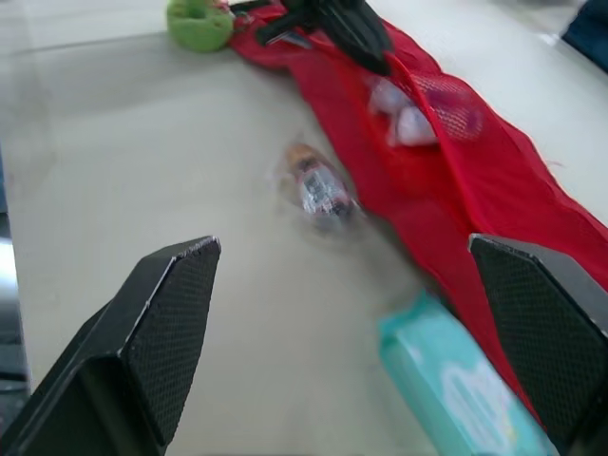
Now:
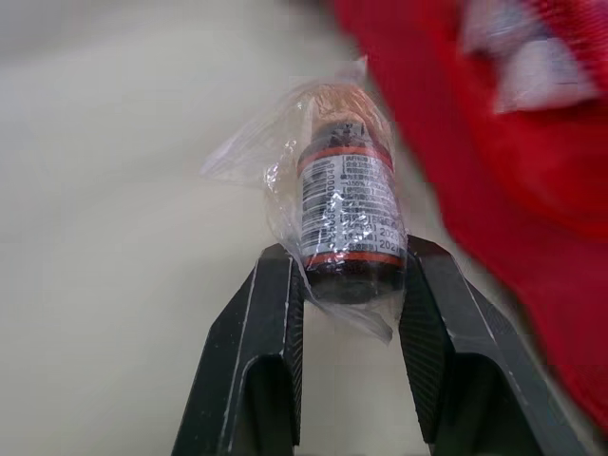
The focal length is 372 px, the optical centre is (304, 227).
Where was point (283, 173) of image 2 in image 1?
[278, 167]
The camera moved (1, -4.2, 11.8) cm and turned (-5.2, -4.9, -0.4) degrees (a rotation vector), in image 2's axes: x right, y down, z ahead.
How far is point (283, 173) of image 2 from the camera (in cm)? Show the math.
Match in image 1: (278, 167)
Lens distortion: small
With the camera's turn undone = (278, 167) rotated by (5.2, 4.9, 0.4) degrees = (310, 132)
Disparity in y = 132 - 173 = -41 px
Pixels from centre = 132 - 227 = -95 px
Depth = (focal length * move down - pixels from centre * move ahead) / disparity = (372 * (-4.2) - (-95) * 11.8) / (-41) = (-1562.4 - (-1121)) / (-41) = -441.4 / (-41) = 10.8 cm
